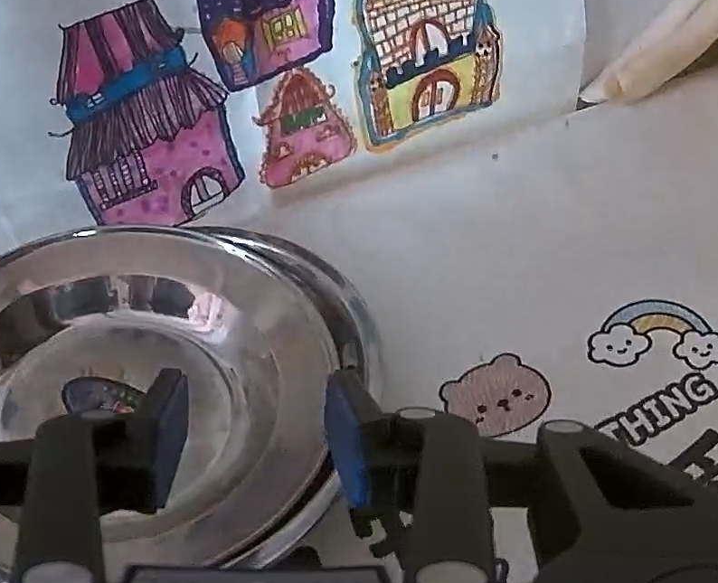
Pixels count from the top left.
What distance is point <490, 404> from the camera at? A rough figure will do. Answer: Approx. 9 inches
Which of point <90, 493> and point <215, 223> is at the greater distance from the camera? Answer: Point <215, 223>
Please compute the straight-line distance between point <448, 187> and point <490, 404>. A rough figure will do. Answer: Approx. 5 inches
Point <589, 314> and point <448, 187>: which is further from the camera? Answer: Point <448, 187>
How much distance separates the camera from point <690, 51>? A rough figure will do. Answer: Approx. 14 inches
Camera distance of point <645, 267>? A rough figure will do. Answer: Approx. 11 inches
